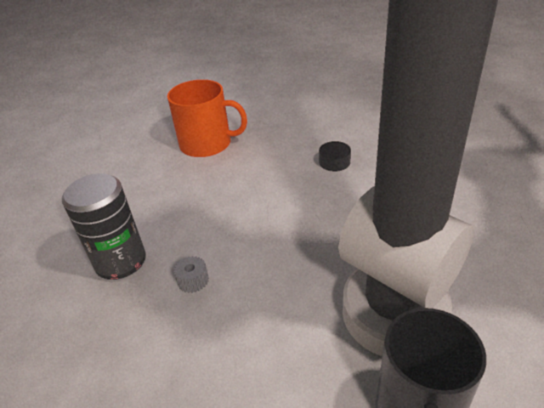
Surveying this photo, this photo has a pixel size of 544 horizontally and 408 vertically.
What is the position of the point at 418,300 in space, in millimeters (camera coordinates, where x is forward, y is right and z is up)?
(408, 127, -84)

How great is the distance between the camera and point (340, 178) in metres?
0.70

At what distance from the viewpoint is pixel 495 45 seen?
3.328 feet

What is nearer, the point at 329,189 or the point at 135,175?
the point at 329,189

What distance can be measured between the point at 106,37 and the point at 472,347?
45.82 inches

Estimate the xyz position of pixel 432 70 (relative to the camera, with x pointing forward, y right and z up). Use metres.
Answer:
(0.294, 0.100, 0.084)

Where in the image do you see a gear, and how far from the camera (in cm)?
(191, 274), 55.1 cm

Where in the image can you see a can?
[104,225]

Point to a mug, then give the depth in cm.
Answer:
(204, 119), 73.0 cm

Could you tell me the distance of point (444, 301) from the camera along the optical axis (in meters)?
0.48

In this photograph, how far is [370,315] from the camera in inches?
18.73

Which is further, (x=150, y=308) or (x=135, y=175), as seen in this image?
(x=135, y=175)

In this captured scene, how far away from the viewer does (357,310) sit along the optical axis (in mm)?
482

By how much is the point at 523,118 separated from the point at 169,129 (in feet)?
2.00

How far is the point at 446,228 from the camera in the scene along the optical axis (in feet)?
1.30

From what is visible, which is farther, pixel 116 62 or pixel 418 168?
pixel 116 62

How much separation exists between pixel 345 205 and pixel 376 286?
218 mm

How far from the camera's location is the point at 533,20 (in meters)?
1.10

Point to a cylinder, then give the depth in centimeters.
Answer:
(335, 155), 71.0 centimeters

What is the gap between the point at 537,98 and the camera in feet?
2.75

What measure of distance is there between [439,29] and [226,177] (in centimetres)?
48.6
